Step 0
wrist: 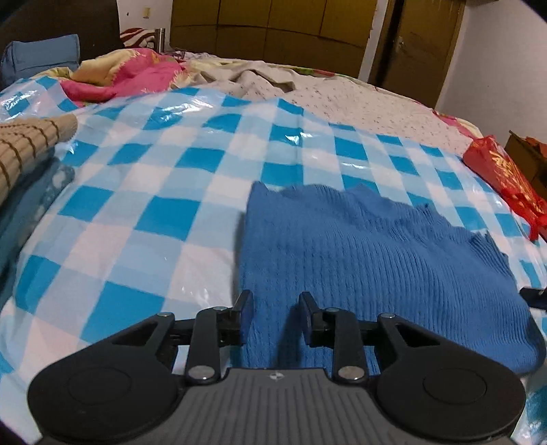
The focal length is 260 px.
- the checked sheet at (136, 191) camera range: 248 millimetres
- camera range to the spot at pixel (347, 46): 1600 millimetres
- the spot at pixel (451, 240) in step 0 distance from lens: 265 millimetres
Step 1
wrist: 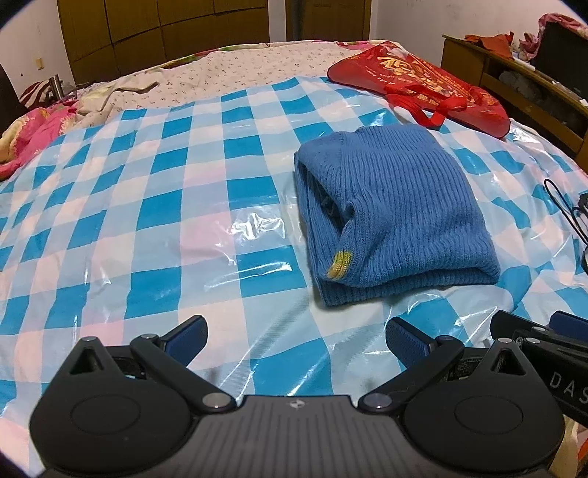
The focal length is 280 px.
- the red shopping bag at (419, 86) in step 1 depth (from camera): 455 millimetres
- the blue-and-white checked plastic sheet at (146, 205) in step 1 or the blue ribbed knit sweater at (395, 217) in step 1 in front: the blue ribbed knit sweater
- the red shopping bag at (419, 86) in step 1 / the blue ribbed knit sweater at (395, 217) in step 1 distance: 431 millimetres
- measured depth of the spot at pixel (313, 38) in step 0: 1570 millimetres
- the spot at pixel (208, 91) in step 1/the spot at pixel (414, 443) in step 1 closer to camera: the spot at pixel (414, 443) in step 1
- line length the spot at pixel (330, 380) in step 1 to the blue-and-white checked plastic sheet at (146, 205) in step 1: 278 millimetres
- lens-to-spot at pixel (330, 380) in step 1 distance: 175 millimetres
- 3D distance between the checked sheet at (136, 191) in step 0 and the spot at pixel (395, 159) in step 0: 420 millimetres
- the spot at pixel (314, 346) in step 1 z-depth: 189 millimetres
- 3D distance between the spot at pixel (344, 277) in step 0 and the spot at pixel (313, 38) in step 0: 2156 millimetres
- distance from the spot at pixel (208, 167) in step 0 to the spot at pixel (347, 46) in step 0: 2088 millimetres
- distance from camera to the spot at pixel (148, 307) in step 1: 214 millimetres
